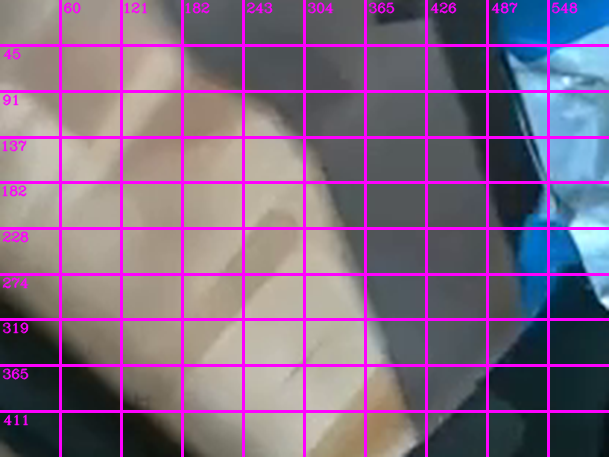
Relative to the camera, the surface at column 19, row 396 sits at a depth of 25.5 cm.
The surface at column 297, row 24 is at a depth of 14.9 cm.
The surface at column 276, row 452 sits 25.0 cm from the camera.
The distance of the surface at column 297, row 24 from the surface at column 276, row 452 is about 13.3 cm.
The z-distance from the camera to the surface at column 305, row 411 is 24.3 cm.
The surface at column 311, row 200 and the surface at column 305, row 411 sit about 5.3 cm from each other.
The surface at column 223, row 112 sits 23.0 cm from the camera.
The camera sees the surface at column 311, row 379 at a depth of 24.0 cm.
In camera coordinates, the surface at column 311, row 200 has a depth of 22.7 cm.
